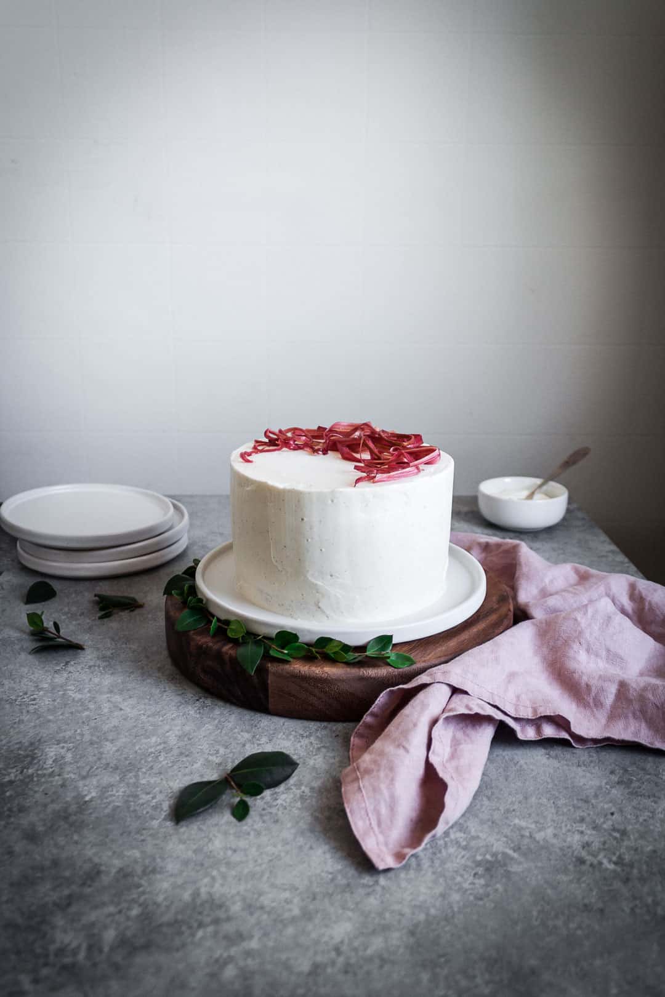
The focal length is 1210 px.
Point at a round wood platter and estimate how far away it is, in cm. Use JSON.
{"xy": [324, 676], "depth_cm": 91.4}
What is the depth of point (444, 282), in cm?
167.9
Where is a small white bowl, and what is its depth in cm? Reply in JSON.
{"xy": [521, 506], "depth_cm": 133.1}
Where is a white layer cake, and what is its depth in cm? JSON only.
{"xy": [337, 537], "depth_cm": 93.8}
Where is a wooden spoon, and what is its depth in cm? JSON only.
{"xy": [561, 468], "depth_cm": 136.2}
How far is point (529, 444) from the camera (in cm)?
177.1
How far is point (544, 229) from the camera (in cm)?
165.6
